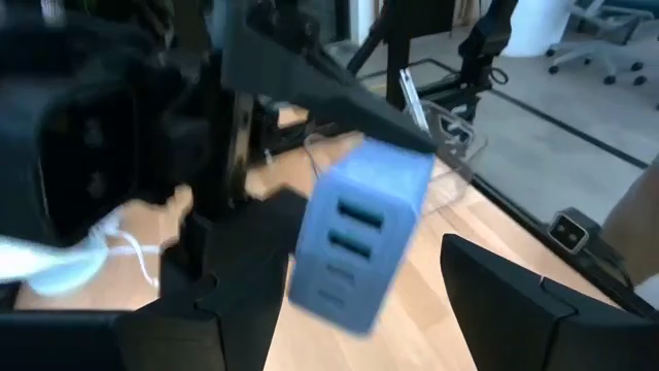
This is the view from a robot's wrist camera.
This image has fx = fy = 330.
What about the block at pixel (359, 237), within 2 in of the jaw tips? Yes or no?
yes
